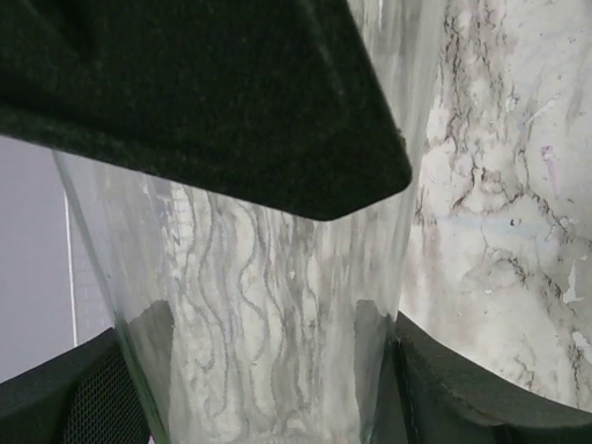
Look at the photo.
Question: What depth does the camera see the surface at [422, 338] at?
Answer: ~11.0 centimetres

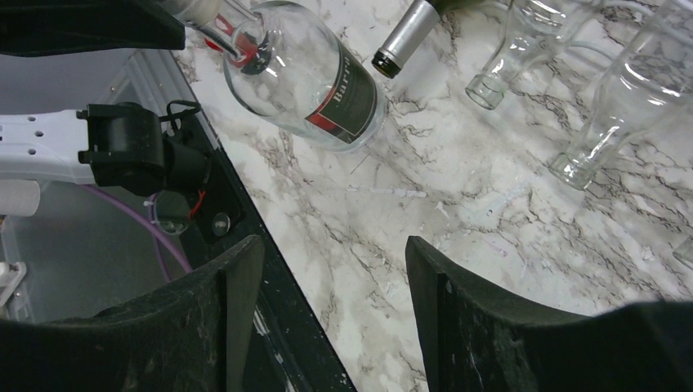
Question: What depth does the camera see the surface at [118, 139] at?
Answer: ~35.3 centimetres

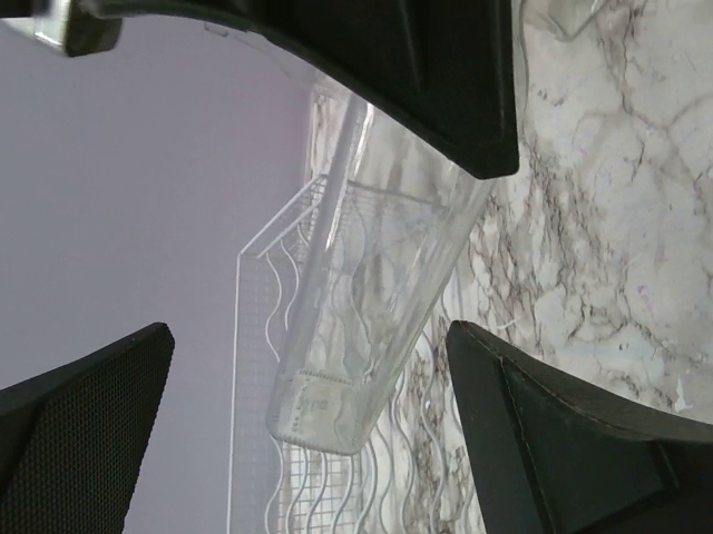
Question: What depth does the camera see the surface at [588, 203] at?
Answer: ~34.9 centimetres

